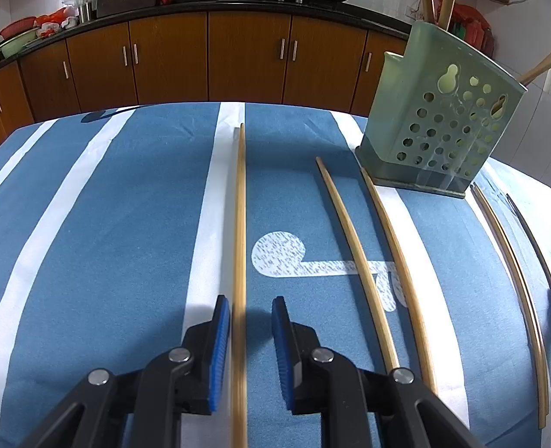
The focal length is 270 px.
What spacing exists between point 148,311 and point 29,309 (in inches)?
3.21

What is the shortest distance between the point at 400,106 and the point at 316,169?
8.8cm

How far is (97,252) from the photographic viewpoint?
134 millimetres

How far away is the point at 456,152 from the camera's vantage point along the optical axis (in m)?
0.19

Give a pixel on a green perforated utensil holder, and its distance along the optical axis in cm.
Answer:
[442,131], 17.7 cm

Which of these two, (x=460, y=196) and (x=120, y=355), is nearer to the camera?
(x=120, y=355)

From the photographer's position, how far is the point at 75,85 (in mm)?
977

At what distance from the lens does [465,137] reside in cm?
17.9

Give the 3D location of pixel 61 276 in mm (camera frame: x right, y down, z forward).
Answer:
(-126, 30, 118)

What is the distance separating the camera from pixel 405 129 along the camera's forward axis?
17.8 cm

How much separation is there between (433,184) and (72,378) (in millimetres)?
305

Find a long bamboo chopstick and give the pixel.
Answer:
(239, 235)

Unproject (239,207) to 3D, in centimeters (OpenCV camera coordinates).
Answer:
(-2.4, -1.1, 17.3)

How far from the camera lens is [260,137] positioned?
0.24 meters

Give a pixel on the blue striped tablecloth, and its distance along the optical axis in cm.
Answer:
(99,240), 14.0 cm

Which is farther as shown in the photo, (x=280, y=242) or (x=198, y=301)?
(x=280, y=242)

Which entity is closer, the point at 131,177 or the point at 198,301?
the point at 198,301

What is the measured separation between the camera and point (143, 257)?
138 millimetres

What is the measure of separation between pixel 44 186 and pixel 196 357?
0.703 ft

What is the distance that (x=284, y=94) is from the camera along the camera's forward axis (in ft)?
4.09
